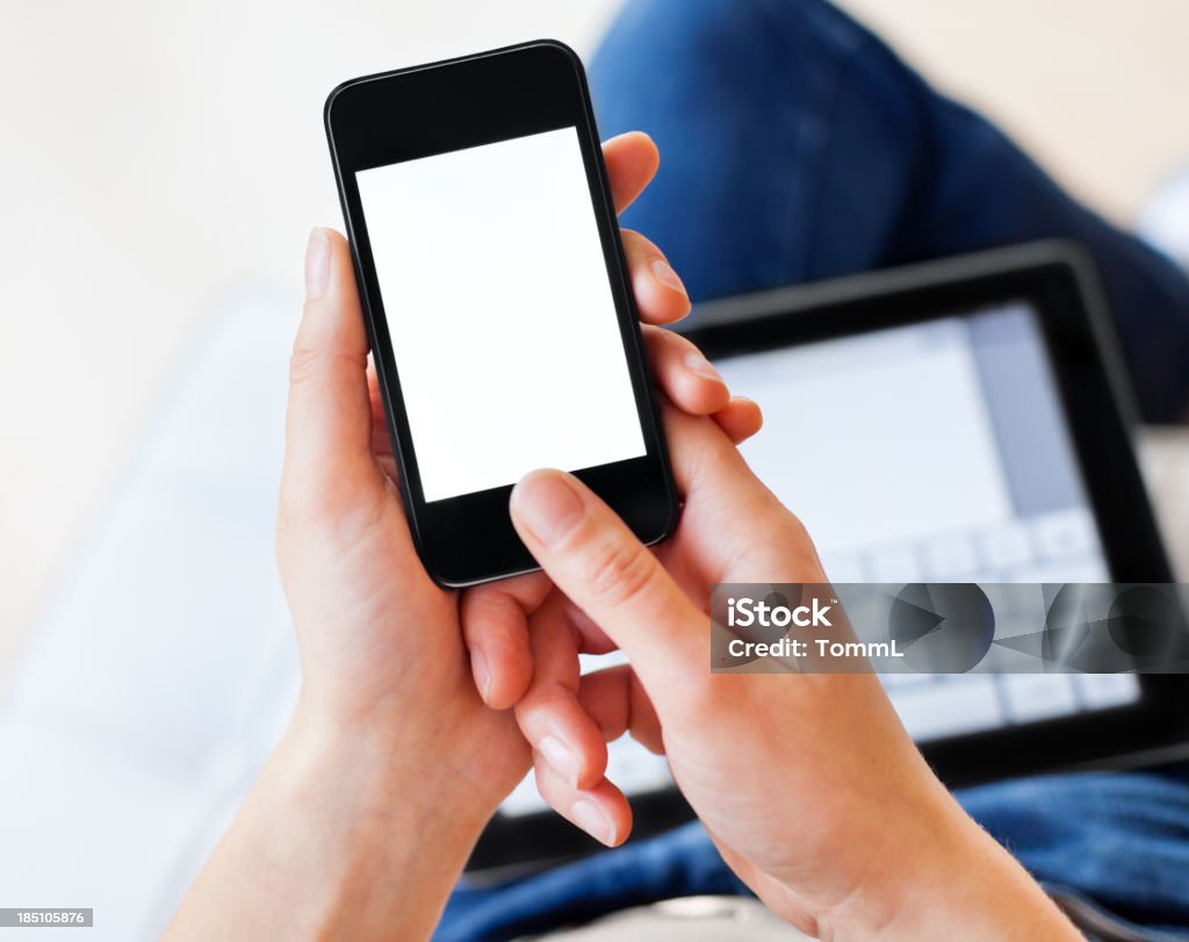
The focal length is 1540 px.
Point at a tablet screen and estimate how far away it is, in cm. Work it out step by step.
Pixel: (923, 494)
Edge pixels: (919, 741), (928, 323)
Size in the image = √((928 - 919)² + (741 - 323)²) = 418 px
Real size ≈ 12.9 cm
Distance from the camera = focal length × real size / size in the image = 1540 × 12.9 / 418 = 47.5 cm
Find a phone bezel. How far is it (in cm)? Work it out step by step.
Pixel: (444, 130)
Edge pixels: (453, 58), (534, 567)
Size in the image = √((534 - 453)² + (567 - 58)²) = 515 px
Real size ≈ 12.5 cm
Distance from the camera = focal length × real size / size in the image = 1540 × 12.5 / 515 = 37.4 cm
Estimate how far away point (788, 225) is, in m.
0.513
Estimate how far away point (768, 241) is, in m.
0.513
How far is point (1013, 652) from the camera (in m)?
0.469
